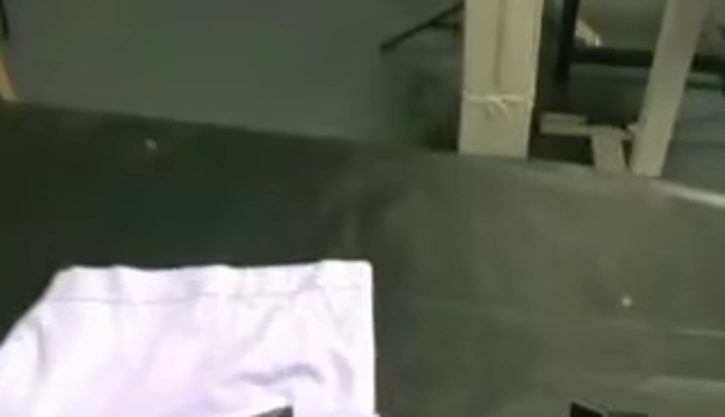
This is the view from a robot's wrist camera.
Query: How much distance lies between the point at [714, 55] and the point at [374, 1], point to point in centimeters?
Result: about 117 cm
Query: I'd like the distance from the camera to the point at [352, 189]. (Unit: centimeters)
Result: about 42 cm
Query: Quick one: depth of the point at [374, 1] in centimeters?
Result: about 271 cm
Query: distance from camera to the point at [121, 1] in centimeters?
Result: about 274 cm
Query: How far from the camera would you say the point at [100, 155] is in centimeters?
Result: about 45 cm
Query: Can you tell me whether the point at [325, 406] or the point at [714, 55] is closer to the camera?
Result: the point at [325, 406]
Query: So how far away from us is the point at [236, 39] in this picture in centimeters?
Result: about 248 cm
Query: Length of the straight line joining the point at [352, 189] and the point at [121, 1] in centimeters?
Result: about 258 cm
